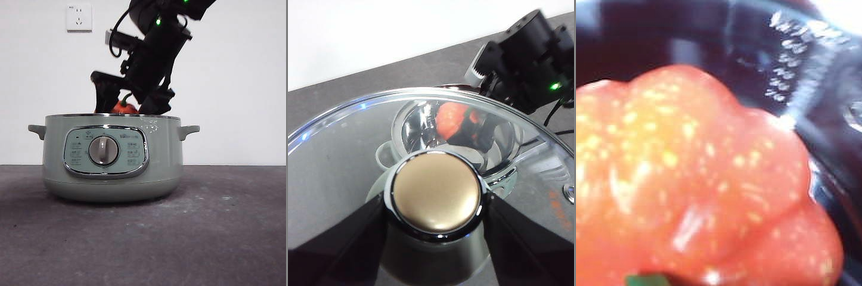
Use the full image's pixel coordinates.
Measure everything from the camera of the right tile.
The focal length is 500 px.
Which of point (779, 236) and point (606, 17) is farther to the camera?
point (606, 17)

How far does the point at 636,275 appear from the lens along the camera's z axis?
8.3cm

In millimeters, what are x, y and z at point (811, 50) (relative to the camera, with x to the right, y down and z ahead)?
(30, -30, 172)

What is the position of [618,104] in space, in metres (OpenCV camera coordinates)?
(-0.020, -0.008, 0.100)

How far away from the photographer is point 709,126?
0.316 feet

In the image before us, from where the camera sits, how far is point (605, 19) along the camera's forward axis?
17.4 cm

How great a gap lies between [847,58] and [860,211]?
5.8 centimetres

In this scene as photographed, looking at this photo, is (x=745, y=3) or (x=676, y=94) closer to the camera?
(x=676, y=94)

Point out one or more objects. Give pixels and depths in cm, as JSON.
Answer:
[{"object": "pumpkin", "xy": [649, 219], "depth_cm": 8.6}]

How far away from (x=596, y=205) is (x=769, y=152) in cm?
3.6

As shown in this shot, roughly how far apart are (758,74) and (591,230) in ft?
0.359

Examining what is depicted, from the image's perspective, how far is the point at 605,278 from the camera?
0.088m

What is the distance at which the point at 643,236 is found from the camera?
3.39 inches

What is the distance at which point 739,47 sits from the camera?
178mm

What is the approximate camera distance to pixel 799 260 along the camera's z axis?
0.313 feet

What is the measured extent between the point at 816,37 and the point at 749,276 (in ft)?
0.332

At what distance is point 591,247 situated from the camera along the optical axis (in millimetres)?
87
